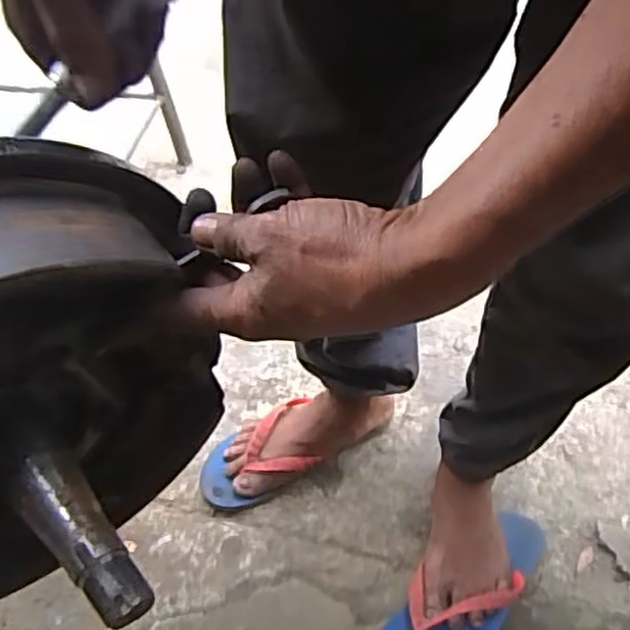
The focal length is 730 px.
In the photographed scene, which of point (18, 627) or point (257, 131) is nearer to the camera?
point (257, 131)

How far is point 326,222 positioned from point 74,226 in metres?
0.112

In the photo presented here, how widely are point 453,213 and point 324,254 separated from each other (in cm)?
5.7

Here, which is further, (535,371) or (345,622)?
(345,622)

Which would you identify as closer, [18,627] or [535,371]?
[535,371]

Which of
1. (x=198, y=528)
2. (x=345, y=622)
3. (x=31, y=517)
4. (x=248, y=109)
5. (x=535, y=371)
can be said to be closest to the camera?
(x=31, y=517)

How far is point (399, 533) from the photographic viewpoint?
860mm

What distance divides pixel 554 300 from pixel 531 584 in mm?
430

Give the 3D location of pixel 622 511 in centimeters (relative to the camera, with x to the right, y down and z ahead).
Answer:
(38.2, 24.3, 85.6)

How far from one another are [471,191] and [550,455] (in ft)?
2.317

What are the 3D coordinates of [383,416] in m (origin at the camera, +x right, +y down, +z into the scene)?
(0.090, 0.133, 0.939)

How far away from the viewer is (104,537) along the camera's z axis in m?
0.362

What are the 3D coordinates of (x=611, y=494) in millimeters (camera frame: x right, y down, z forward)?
(374, 226, 871)

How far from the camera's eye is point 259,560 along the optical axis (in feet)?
2.761

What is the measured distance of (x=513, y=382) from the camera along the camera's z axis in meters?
0.689

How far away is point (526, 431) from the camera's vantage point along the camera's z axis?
0.721 metres

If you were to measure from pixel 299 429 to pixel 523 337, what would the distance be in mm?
381

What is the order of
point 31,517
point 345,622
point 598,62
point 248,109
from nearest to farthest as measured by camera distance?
point 598,62 → point 31,517 → point 248,109 → point 345,622

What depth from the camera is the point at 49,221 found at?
1.082 ft

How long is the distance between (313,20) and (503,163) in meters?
0.257

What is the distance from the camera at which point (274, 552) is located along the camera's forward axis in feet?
2.776

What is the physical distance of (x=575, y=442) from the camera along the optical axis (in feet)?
3.035

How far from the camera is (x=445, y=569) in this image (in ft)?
2.531
